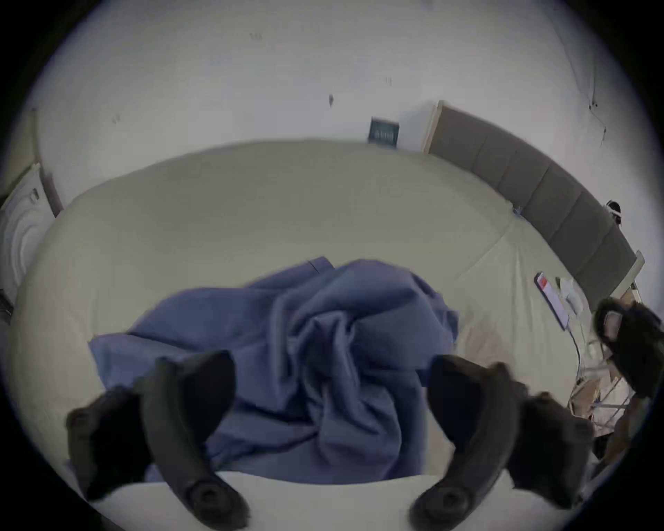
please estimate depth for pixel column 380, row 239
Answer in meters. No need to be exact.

0.28

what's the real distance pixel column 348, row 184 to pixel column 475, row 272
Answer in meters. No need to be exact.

0.30

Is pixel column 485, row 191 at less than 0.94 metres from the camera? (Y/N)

Y.

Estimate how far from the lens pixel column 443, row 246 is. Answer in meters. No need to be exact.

0.29

